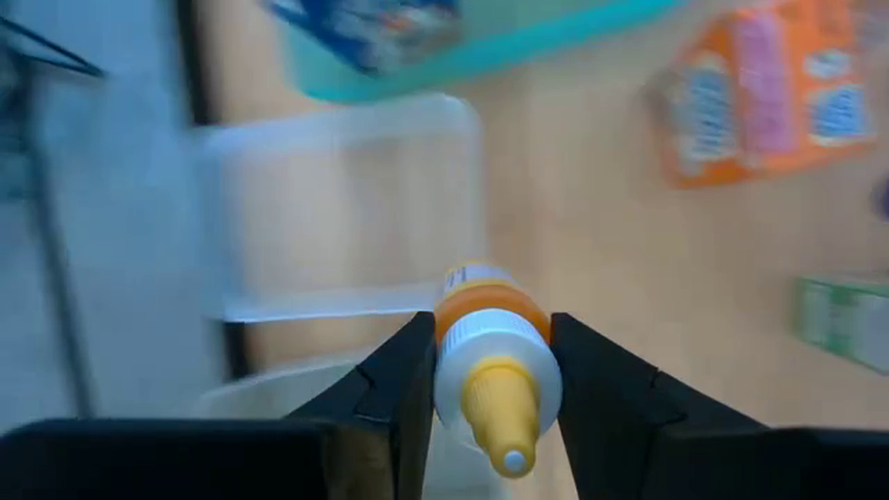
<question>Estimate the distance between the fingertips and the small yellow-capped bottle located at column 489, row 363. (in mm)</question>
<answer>20 mm</answer>
